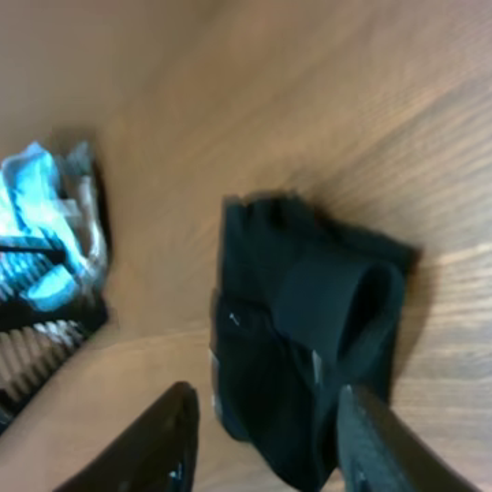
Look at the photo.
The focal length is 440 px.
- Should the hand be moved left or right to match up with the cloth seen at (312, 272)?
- I'd say right.
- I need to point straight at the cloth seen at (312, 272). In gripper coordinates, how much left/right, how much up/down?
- It's 3.2 centimeters right and 8.4 centimeters down in the gripper's frame.
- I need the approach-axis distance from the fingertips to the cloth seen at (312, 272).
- 21.7 centimeters forward.
